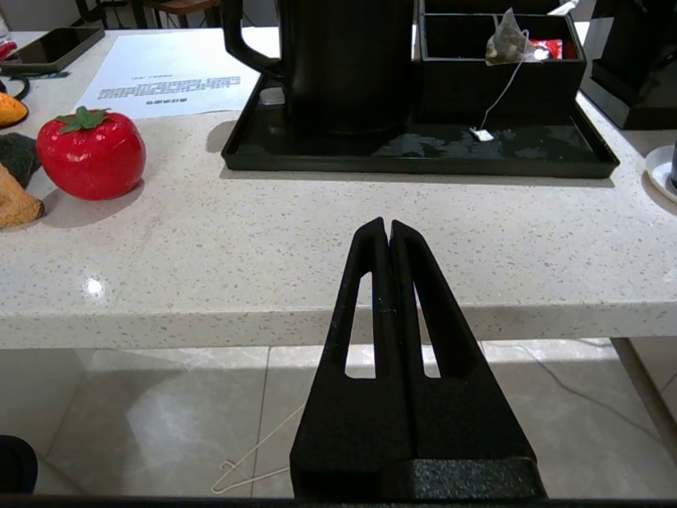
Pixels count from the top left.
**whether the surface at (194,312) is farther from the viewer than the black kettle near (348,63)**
No

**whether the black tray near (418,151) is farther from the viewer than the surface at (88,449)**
No

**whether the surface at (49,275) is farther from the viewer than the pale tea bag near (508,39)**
No

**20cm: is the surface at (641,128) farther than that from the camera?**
Yes

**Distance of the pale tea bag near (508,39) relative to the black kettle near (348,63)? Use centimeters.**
Around 17cm, point to point.

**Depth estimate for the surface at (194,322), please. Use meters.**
About 0.30m.

